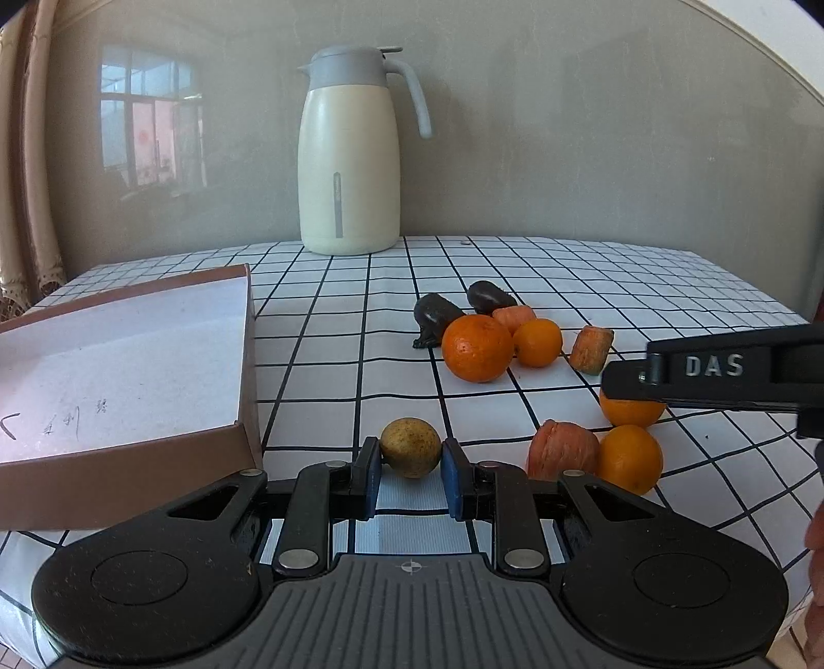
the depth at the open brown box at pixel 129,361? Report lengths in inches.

roughly 9.3in

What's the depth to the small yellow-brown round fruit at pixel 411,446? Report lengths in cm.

roughly 13.8cm

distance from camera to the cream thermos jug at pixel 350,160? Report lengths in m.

roughly 0.402m

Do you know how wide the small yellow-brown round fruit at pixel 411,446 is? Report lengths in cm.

roughly 2.4cm

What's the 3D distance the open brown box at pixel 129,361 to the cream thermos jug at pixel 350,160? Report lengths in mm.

roughly 317mm

